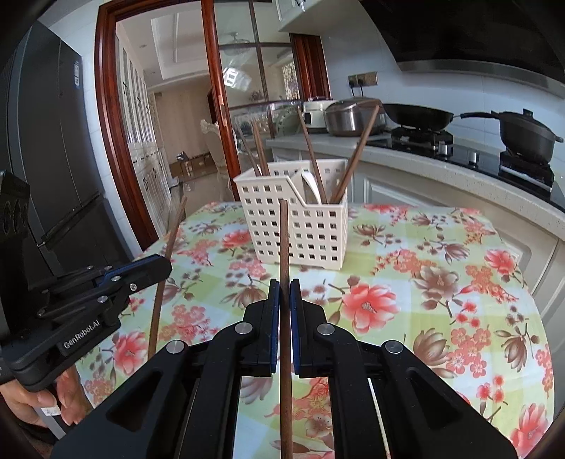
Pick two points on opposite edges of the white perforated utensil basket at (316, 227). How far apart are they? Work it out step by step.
Real span ~ 16.2 cm
Edge pixels: (290, 161), (290, 263)
Span in the image = 263 - 161 = 102 px
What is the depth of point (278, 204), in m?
0.29
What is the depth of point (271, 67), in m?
1.29
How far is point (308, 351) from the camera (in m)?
0.07
